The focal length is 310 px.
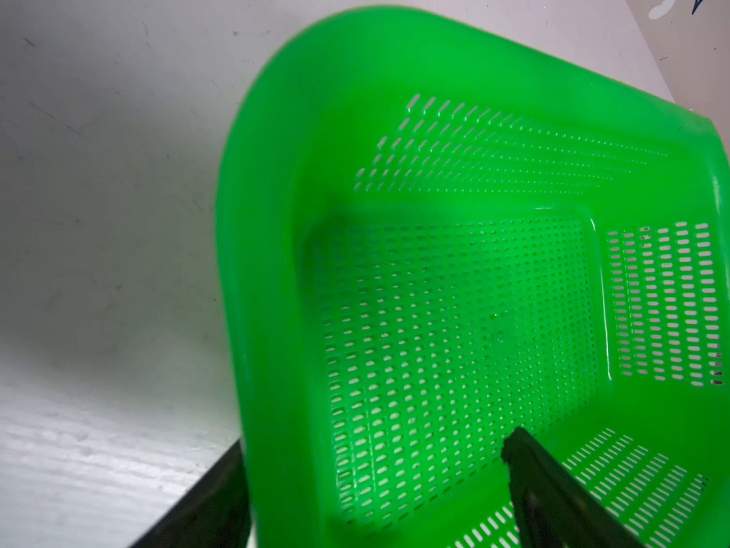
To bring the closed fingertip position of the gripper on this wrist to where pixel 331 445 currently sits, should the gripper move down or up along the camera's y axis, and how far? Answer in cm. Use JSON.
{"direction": "down", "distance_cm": 3.8}

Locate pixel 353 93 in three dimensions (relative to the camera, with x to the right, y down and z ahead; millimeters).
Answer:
(-3, -49, 89)

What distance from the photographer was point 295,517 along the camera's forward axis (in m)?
0.078

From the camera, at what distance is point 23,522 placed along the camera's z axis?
0.122 meters

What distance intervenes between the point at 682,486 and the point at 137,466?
0.343 m

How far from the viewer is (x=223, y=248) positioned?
70 millimetres

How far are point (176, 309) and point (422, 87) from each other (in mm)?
135

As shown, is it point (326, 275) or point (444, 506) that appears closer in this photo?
point (326, 275)

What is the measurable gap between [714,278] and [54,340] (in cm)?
41.5

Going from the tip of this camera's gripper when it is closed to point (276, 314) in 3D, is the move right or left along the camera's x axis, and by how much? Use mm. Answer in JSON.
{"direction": "left", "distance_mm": 27}

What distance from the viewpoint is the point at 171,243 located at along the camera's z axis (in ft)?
0.475

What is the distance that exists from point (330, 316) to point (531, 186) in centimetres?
17.2

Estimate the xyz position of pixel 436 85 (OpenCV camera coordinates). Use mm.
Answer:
(24, -59, 100)

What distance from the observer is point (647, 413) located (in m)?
0.266

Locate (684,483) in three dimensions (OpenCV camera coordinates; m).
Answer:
(0.235, 0.144, 0.214)

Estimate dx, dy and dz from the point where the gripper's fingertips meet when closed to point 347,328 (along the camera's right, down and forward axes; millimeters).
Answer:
(-15, -19, 83)

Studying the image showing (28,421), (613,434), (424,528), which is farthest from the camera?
(613,434)

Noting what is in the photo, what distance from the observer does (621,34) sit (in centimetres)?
35.7

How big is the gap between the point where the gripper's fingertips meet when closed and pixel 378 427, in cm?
9.5

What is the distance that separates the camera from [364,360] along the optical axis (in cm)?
18.2

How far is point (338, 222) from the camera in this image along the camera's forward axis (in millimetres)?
177

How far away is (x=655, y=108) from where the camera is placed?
16.9cm

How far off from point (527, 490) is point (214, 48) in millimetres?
211

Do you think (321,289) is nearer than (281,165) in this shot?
No

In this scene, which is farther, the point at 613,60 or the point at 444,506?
the point at 613,60

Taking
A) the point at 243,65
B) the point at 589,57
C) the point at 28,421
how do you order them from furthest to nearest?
the point at 589,57, the point at 243,65, the point at 28,421

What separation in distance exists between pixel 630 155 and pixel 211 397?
0.960ft
